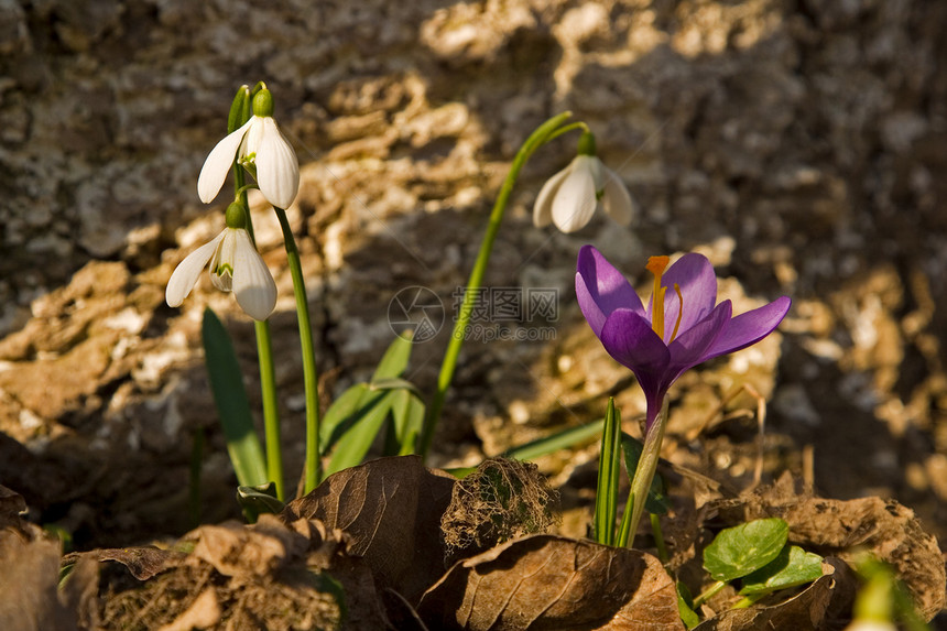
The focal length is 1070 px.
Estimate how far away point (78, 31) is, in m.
0.35
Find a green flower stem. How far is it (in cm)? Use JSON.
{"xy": [478, 276], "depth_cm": 32.0}
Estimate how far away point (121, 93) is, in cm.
36.4
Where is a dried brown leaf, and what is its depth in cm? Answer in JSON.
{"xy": [385, 518], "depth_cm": 24.3}
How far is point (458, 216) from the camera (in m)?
0.39
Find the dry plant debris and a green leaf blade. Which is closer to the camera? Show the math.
Dry plant debris: pixel (497, 507), depth ≈ 24.2 cm
Green leaf blade: pixel (231, 402), depth ≈ 31.7 cm
Compare the depths: 24.2 < 31.7
Closer to the camera: dry plant debris
